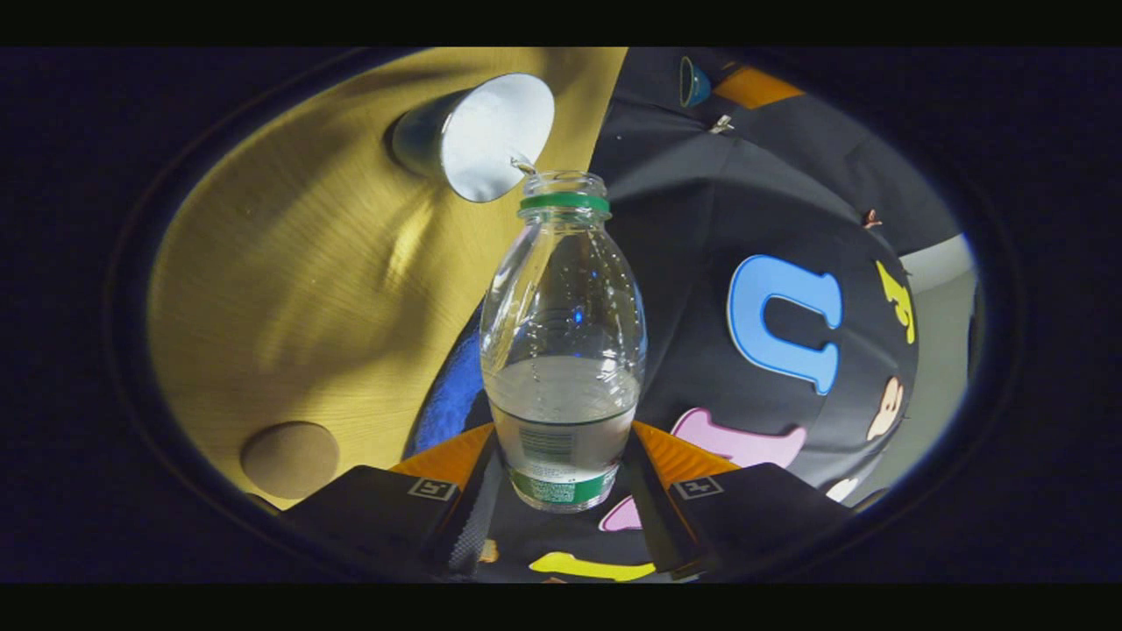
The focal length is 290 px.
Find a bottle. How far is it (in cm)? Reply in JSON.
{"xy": [563, 325], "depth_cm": 9.1}
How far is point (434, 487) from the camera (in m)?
0.075
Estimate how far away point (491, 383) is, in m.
0.106
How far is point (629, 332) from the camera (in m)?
0.097
